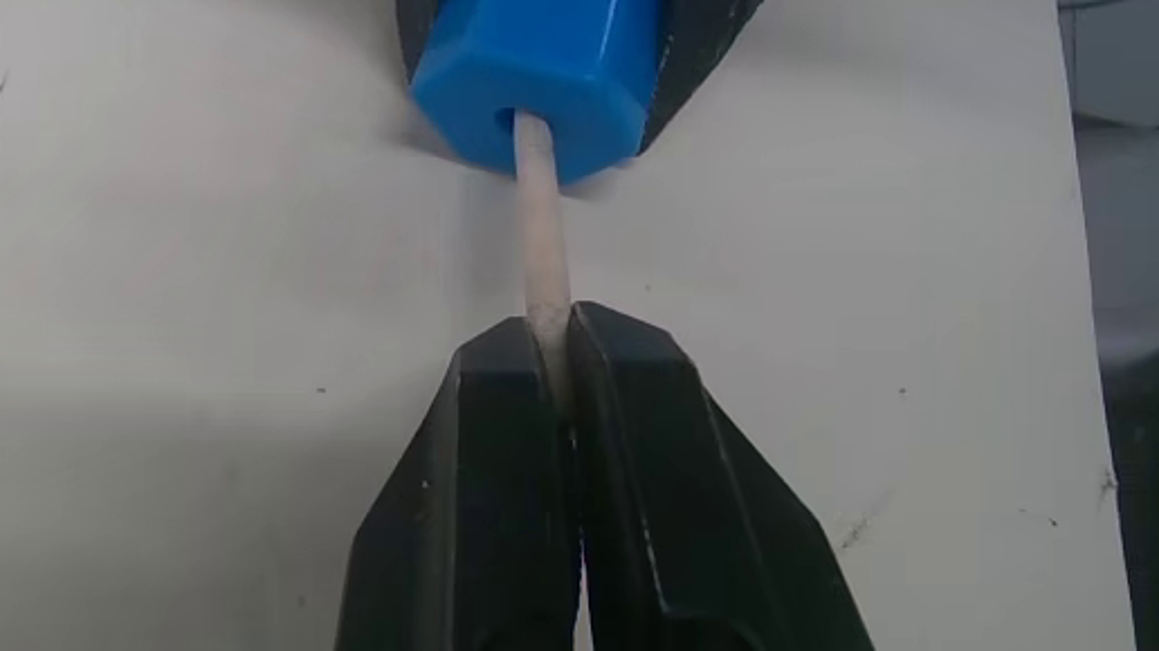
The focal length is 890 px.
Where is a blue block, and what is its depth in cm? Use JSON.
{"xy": [546, 25], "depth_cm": 10.9}
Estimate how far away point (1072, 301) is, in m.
0.13
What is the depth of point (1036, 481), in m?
0.12
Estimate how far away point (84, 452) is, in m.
0.11
